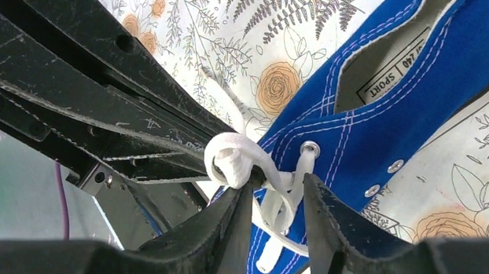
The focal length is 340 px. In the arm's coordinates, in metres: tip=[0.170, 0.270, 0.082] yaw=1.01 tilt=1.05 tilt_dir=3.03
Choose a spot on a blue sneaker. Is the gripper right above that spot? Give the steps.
Blue sneaker: at (429, 59)
Spot straight below the gripper: (291, 179)
Offset right in the picture ≈ 0.060 m
Offset up in the picture ≈ 0.047 m
Picture right, in the arm's axes = (cos(yaw), sin(yaw)) = (cos(1.01), sin(1.01)) = (0.532, 0.847)
Picture up, in the arm's axes = (-sin(yaw), cos(yaw)) = (-0.847, 0.532)
Move = offset right × picture right + offset up × picture up = 0.060 × (0.532, 0.847) + 0.047 × (-0.847, 0.532) = (-0.008, 0.076) m
Goal = tip + move = (0.170, 0.270) + (-0.008, 0.076) = (0.162, 0.346) m
Distance to move = √((-0.008)² + 0.076²) = 0.076 m
Lined up (within 0.02 m)? 0.076 ≥ 0.02, so no
